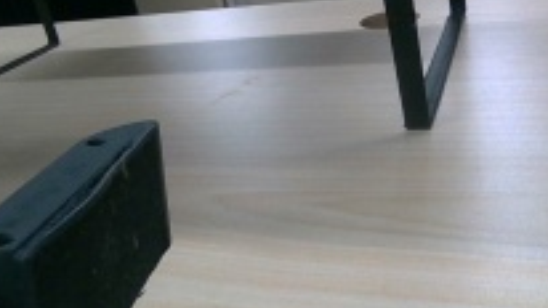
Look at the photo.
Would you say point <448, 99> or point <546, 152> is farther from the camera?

point <448, 99>

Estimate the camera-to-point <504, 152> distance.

0.267 meters

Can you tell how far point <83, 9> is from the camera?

1.364 meters

